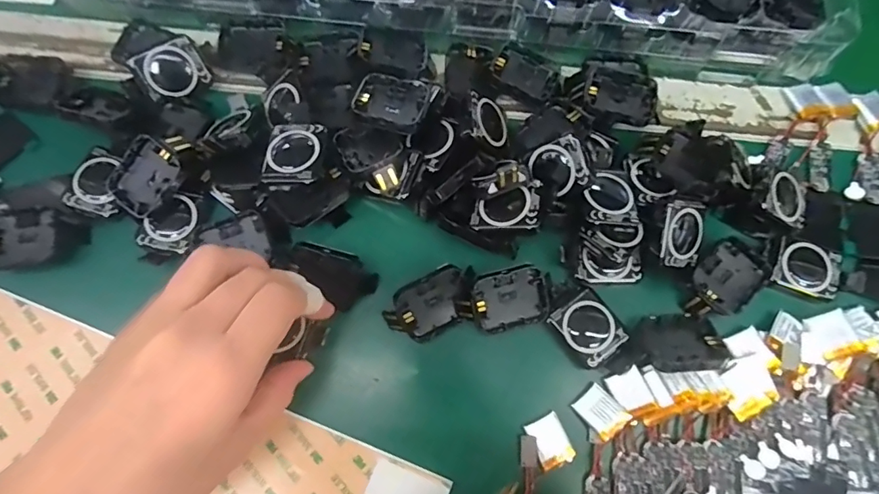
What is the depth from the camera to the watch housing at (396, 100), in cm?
27.7
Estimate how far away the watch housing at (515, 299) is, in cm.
26.5
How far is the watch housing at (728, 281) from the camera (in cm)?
27.0
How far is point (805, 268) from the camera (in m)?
0.273
